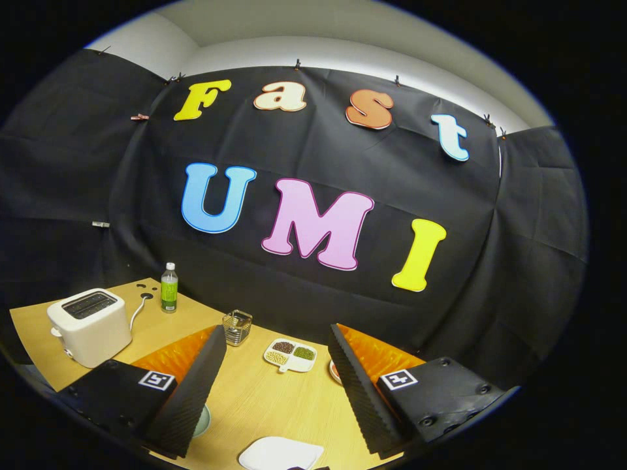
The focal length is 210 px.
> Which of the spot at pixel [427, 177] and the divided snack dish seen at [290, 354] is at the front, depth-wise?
The divided snack dish seen at [290, 354]
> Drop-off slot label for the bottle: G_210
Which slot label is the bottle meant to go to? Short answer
G_210
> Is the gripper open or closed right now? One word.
Open
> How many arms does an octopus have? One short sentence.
An octopus has eight arms.
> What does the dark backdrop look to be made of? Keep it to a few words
Black fabric
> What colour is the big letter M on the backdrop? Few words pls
Pinkish purple
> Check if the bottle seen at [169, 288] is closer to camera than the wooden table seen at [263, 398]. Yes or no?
No
